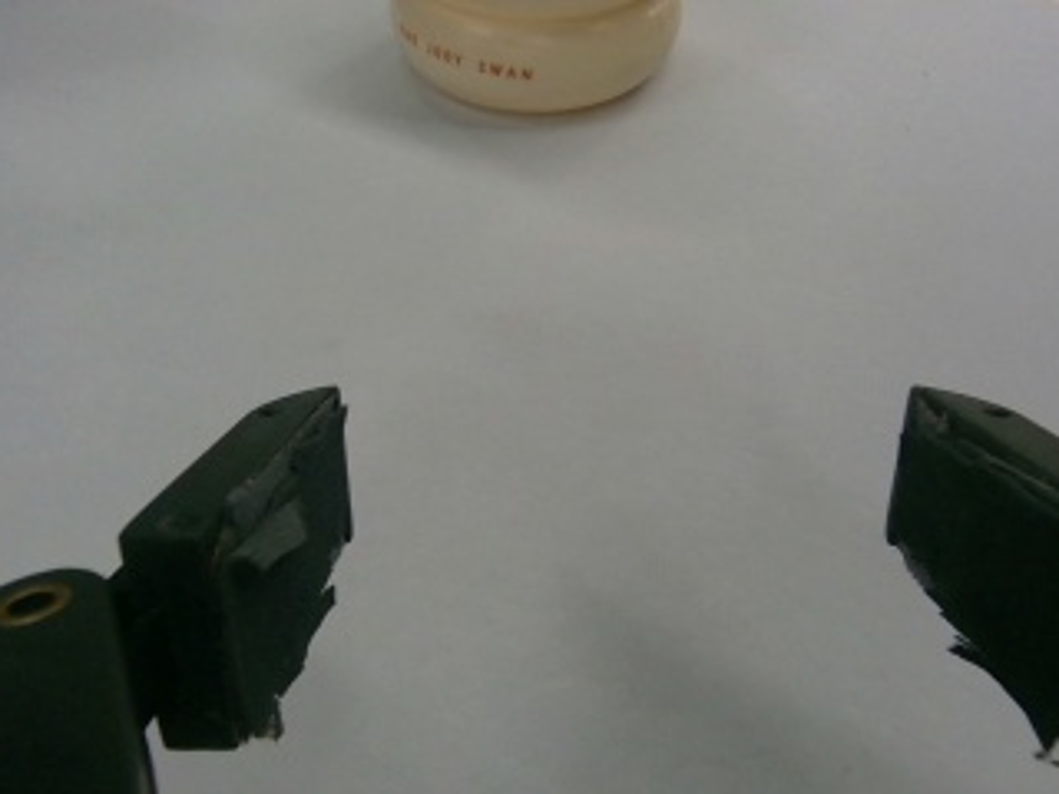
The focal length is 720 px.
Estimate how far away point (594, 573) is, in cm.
15.2
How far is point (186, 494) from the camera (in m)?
0.072
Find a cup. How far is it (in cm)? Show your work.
Pixel: (537, 51)
Endpoints: (408, 57), (666, 57)
Span in pixels = 666 - 408 = 258 px
True span ~ 8.7 cm
Distance from the camera = focal length * true span / span in pixels = 720 * 8.7 / 258 = 24.3 cm
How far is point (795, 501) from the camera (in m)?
0.162
